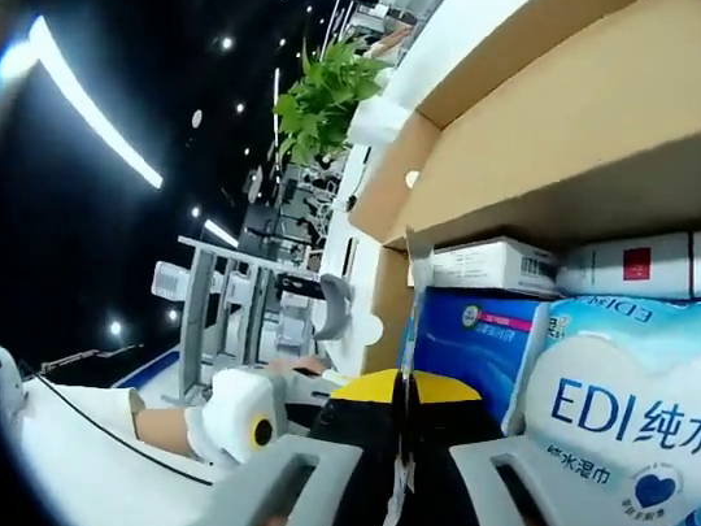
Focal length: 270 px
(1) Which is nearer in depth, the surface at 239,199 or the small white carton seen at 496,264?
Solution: The small white carton seen at 496,264.
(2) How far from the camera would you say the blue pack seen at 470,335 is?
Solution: 14.3 centimeters.
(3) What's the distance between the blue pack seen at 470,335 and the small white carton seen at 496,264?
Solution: 4.5 centimeters.
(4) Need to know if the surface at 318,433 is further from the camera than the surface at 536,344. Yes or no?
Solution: No.
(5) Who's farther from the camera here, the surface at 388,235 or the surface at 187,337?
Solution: The surface at 187,337.
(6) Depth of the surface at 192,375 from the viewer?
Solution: 207.2 centimeters.
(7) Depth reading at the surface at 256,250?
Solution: 255.6 centimeters.
